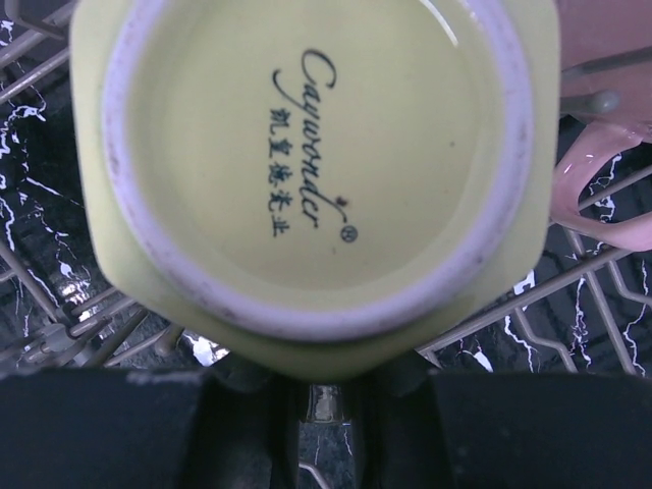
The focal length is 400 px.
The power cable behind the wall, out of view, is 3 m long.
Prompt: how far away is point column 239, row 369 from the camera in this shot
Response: 7.8 centimetres

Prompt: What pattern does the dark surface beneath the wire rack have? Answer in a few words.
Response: White, marble-like veins

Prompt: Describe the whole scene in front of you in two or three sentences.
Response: A pale yellow piece of ceramic is held close to my camera with its base facing me, showing the brand name Caywonder and some Chinese characters. Behind it are a metal wire rack and a pink item with a handle, above a dark surface with white veins. The dark jaws of my gripper are at the bottom of the view.

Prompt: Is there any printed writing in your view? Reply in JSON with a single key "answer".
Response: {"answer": "yes"}

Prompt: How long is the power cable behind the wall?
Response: The power cable behind the wall is 3 m long.

